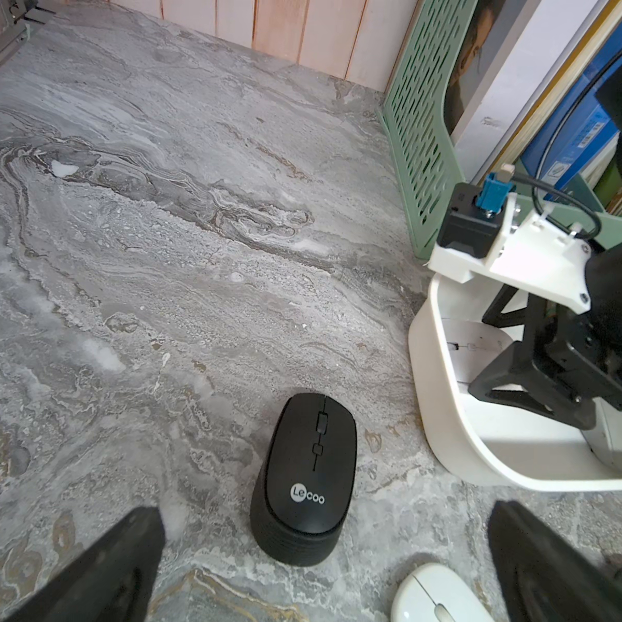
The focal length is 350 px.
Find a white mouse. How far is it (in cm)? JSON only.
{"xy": [436, 597], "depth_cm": 20.4}
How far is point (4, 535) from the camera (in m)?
0.180
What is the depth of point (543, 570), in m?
0.075
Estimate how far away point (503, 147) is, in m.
0.324
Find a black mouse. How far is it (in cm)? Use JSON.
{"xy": [301, 497], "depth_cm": 19.7}
